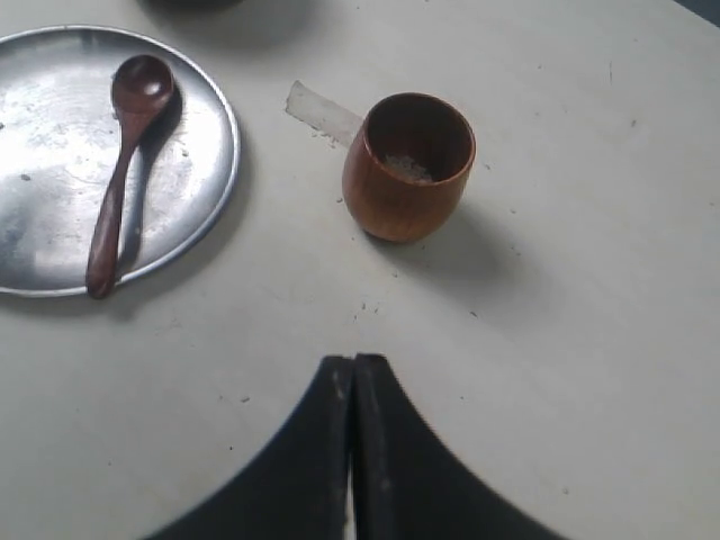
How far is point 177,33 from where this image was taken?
418mm

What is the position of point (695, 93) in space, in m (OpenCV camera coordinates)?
(0.293, -0.133, 0.486)

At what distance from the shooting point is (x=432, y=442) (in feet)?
0.271

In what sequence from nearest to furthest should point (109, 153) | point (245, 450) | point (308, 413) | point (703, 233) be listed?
1. point (308, 413)
2. point (245, 450)
3. point (109, 153)
4. point (703, 233)

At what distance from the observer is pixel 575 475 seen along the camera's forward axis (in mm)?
320

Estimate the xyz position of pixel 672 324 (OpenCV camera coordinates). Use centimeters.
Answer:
(21.1, 5.2, 37.7)

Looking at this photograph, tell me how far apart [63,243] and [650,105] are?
457 millimetres

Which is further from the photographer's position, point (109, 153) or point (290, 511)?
point (109, 153)

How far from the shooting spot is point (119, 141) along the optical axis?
0.367 m

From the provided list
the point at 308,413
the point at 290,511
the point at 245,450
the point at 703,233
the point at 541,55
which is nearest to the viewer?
the point at 290,511

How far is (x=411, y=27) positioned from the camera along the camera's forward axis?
1.518 feet

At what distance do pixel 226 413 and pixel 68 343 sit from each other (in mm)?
95

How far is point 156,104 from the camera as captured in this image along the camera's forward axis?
1.225ft

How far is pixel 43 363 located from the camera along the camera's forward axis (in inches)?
11.82

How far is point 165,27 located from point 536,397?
368 millimetres

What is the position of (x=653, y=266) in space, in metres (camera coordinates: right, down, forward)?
(0.208, 0.013, 0.396)

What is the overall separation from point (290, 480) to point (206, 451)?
24.7cm

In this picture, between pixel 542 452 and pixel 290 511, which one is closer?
pixel 290 511

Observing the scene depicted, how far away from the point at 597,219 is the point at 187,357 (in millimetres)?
298

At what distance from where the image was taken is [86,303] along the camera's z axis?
12.52 inches

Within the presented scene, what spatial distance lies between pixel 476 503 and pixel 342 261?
29.1 centimetres

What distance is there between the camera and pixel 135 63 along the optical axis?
0.383 m
